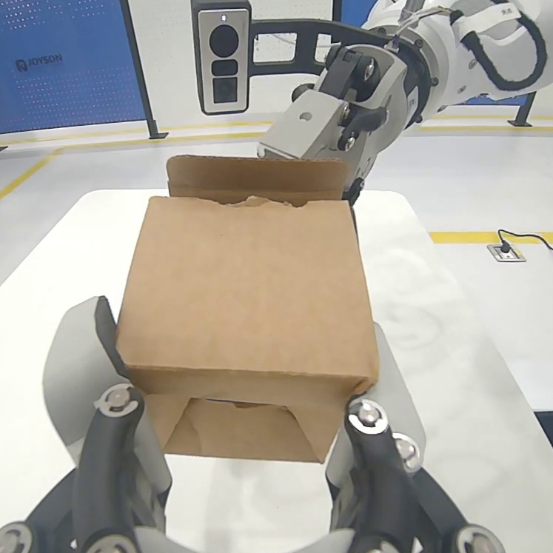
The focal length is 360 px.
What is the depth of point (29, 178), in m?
2.46
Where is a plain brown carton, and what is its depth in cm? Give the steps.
Pixel: (248, 334)
Opposite edges: (122, 304), (371, 312)
Span in pixels = √((371 - 122)² + (312 - 304)²) = 249 px
Actual span ≈ 7.7 cm
Depth = focal length · actual span / span in pixels = 360 · 7.7 / 249 = 11.1 cm
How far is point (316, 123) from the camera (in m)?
0.16
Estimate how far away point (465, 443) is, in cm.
28.8
